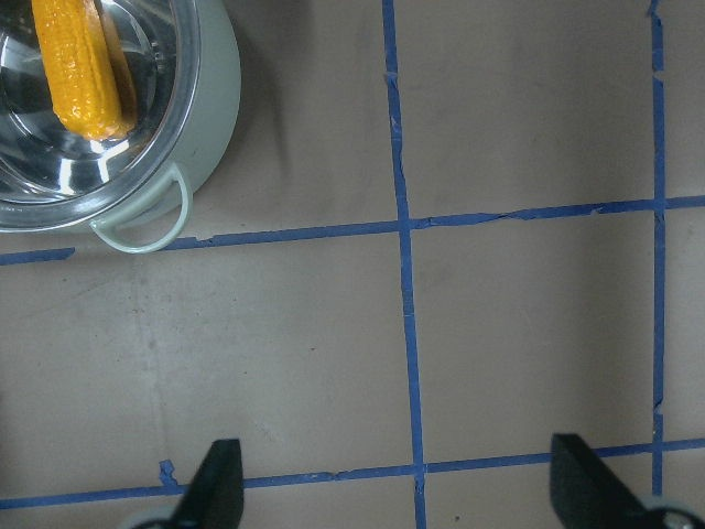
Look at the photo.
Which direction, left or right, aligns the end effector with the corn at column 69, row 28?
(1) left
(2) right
(1)
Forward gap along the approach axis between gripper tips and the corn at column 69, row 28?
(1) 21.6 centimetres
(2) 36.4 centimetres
(1)
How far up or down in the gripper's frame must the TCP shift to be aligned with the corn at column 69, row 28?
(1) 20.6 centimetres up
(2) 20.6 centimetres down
(1)
